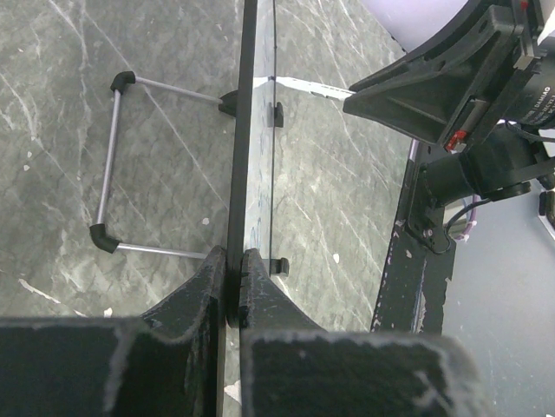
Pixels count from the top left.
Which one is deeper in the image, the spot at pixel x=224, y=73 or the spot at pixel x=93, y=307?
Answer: The spot at pixel x=224, y=73
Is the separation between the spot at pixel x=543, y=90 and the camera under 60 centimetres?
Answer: Yes
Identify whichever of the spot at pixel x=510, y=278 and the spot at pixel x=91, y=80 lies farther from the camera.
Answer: The spot at pixel x=510, y=278
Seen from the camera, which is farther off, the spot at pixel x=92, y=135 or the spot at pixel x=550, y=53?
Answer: The spot at pixel x=92, y=135
